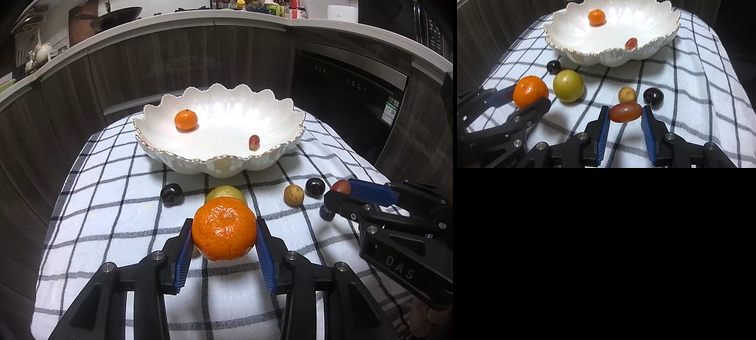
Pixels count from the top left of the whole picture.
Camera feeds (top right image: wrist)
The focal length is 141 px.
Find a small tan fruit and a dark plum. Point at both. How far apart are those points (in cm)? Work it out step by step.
Small tan fruit: pixel (627, 94), depth ≈ 18.4 cm
Dark plum: pixel (653, 95), depth ≈ 18.0 cm
Difference in the image plane ≈ 3.4 cm
Depth difference = 18.4 − 18.0 = 0.4 cm
Distance = √(difference in the image plane² + depth difference²) = √(3.4² + 0.4²) = 3.4 cm
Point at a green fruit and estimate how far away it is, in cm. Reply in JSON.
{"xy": [568, 85], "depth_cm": 17.9}
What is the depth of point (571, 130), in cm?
16.8
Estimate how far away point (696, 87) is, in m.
0.203
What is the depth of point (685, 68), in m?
0.232
